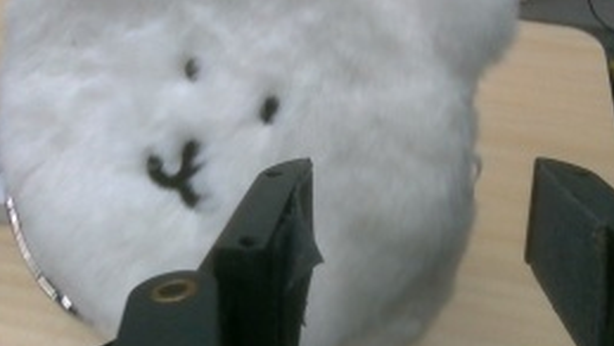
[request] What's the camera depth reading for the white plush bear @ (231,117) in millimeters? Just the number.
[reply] 134
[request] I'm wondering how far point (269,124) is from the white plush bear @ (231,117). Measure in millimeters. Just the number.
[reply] 11
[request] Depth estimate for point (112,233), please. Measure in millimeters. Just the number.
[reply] 139
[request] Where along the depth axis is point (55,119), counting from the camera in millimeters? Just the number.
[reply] 154
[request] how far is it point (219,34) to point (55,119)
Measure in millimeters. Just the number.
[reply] 55
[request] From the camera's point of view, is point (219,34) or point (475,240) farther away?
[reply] point (475,240)
